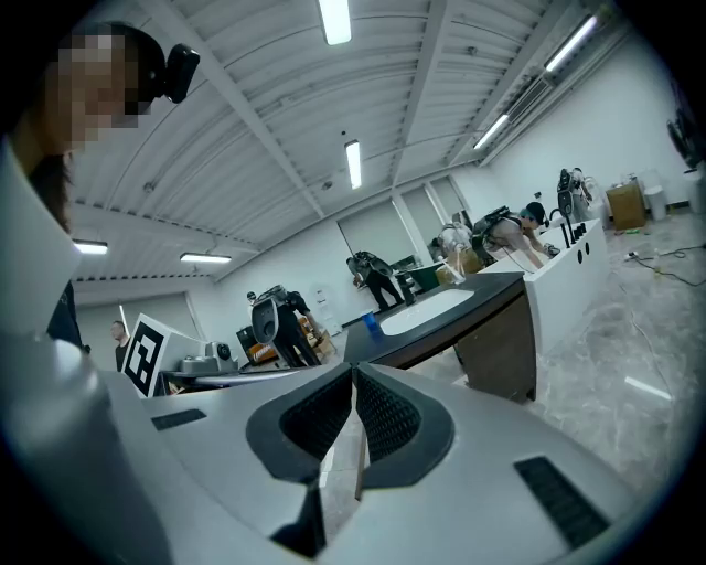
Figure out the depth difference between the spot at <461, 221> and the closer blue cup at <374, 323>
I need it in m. 3.16 meters
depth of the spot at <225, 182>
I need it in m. 1.68 meters
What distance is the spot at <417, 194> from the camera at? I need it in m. 4.04 meters
